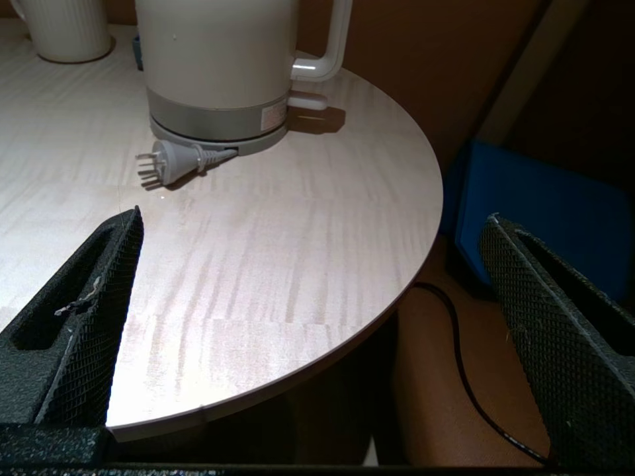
The camera sees the spot at pixel 626,254 at a depth of 0.745m.
The camera's distance to the spot at pixel 415,92 comes out to 0.764m.
Of the spot at pixel 581,404 and the spot at pixel 135,119, nearest the camera position is the spot at pixel 581,404.
